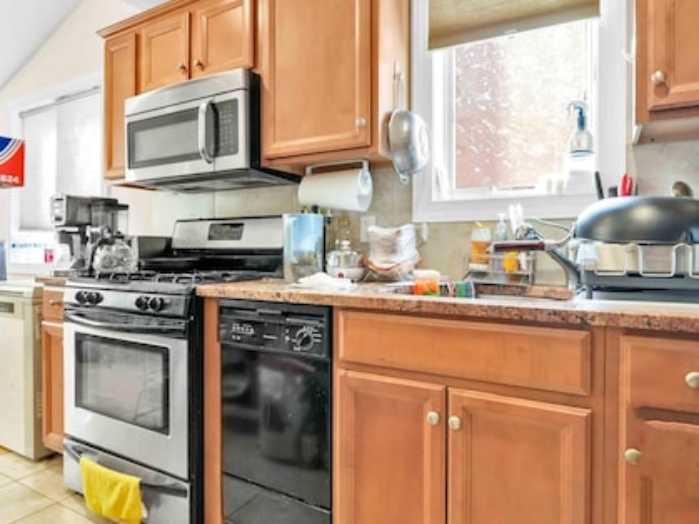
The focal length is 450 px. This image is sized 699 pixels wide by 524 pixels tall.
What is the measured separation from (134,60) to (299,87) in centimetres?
114

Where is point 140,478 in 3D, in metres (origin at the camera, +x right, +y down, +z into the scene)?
(-0.80, 0.82, 1.71)

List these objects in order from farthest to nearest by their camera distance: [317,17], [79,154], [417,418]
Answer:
[79,154] > [317,17] > [417,418]

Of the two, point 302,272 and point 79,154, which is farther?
point 79,154

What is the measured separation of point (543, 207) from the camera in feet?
5.86

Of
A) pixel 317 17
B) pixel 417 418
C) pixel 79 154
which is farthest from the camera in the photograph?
pixel 79 154

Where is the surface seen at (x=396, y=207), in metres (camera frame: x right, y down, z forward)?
(0.21, -0.25, 2.05)

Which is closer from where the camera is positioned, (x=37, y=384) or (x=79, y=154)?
(x=37, y=384)

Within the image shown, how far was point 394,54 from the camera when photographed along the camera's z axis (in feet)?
6.09

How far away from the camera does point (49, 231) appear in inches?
133

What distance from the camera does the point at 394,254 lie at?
1855 mm

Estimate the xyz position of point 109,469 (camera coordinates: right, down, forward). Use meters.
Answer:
(-0.97, 0.83, 1.79)

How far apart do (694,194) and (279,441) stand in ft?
5.30

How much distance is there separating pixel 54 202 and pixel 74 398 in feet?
3.83

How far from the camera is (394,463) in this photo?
1.32 meters

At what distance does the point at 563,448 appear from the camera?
1107mm

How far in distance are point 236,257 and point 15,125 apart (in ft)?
8.83

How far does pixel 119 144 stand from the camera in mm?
2467

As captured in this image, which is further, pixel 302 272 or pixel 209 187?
pixel 209 187

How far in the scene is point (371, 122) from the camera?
1.77 metres

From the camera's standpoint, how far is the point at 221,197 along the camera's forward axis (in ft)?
8.32

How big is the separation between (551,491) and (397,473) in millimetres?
403

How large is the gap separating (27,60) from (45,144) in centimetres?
68
